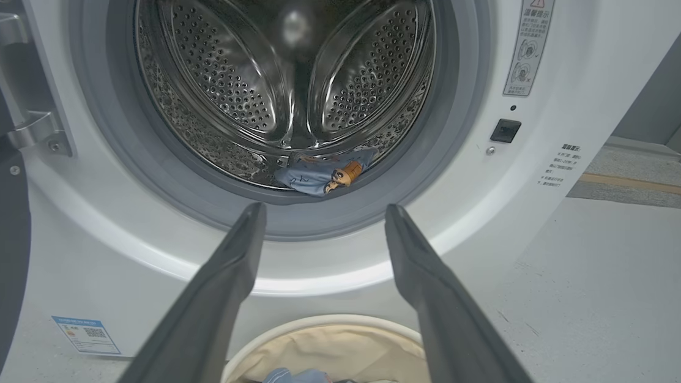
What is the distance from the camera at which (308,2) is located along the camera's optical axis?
58.0 cm

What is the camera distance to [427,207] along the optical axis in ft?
1.165

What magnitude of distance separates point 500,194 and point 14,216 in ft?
1.523

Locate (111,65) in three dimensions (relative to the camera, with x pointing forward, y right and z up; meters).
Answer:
(0.238, -0.188, 0.104)

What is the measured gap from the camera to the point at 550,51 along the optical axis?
25.6 centimetres

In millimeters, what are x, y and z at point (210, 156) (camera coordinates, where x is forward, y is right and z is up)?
(374, -163, 44)

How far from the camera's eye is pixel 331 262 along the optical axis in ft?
1.300

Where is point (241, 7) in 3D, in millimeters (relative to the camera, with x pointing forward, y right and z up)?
(571, -188, 354)

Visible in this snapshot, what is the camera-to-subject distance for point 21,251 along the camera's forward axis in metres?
0.243

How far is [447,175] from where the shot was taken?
33.1 cm

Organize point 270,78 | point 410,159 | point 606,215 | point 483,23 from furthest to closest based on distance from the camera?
point 606,215, point 270,78, point 410,159, point 483,23

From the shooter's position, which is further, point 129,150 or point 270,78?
point 270,78

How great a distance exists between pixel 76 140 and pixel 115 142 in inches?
1.47

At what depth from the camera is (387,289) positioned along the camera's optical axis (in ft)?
1.342

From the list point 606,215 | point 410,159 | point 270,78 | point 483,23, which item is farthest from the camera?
point 606,215

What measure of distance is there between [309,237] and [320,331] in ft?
0.486

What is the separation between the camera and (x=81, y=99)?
247mm

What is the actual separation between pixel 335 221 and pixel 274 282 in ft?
0.422

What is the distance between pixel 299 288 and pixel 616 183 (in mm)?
1583

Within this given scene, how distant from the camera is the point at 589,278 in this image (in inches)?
35.90

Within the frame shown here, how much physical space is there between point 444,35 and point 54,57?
32.0 cm

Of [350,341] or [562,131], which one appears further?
[350,341]

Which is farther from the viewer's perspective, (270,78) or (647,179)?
(647,179)
